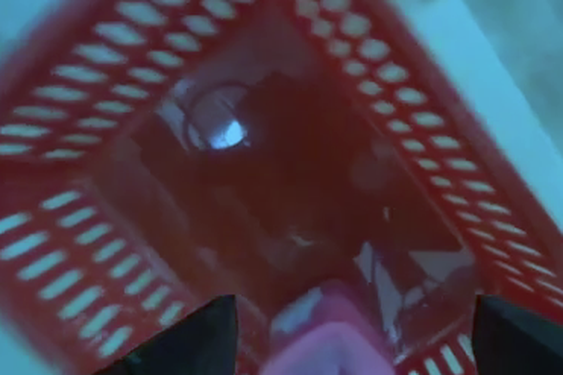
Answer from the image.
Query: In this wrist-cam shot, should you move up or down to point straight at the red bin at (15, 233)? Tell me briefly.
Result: Up.
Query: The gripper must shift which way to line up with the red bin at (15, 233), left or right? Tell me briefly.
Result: left
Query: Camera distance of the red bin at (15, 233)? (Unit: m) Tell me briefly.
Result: Its depth is about 0.130 metres.
